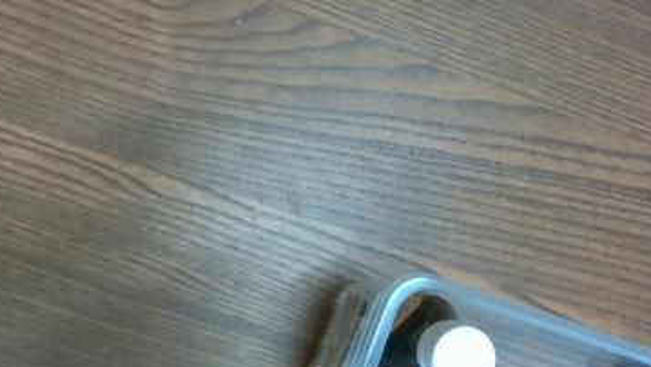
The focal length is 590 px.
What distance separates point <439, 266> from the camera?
15.4 inches
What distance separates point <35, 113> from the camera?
13.2 inches
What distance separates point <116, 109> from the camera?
13.7 inches
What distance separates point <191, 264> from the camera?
13.9 inches
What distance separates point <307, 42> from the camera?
15.0 inches
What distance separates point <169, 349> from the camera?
13.6 inches
